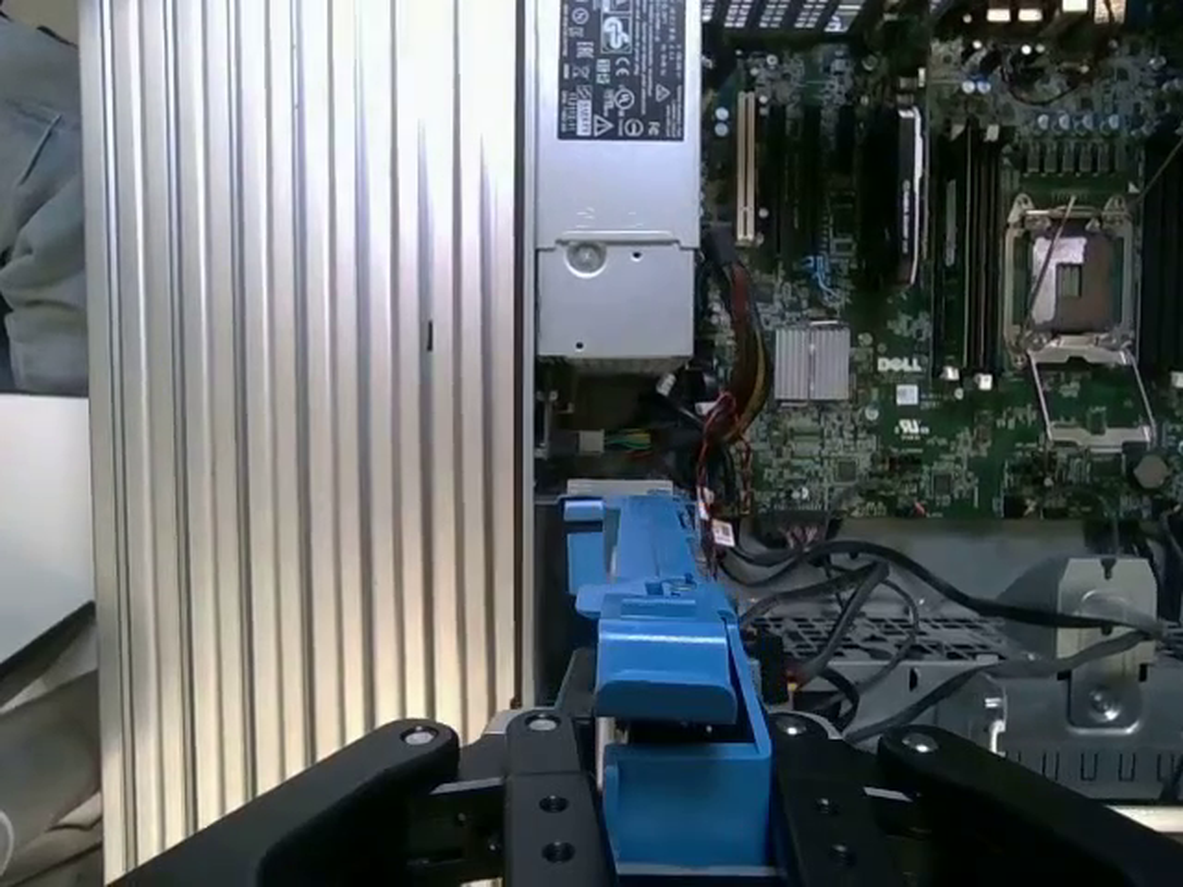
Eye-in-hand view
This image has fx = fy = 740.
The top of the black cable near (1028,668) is 14 centimetres above the table.
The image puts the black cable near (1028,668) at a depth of 33 centimetres.
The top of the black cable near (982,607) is 12 centimetres above the table.
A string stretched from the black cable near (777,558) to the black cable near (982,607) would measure 12 centimetres.
